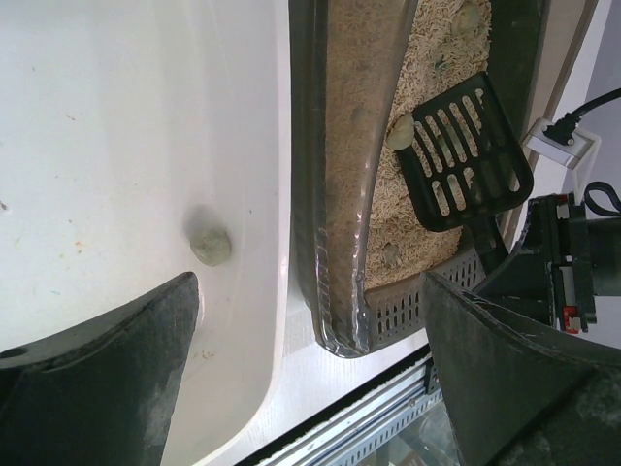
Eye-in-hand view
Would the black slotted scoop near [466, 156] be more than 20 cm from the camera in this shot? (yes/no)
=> Yes
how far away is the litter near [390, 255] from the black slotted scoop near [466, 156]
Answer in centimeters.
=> 12.0 cm
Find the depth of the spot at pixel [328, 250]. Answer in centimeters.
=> 27.2 cm
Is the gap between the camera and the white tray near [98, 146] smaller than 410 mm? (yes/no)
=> Yes
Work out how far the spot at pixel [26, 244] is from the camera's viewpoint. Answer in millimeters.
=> 222 mm
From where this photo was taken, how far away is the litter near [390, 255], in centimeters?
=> 38.6 cm
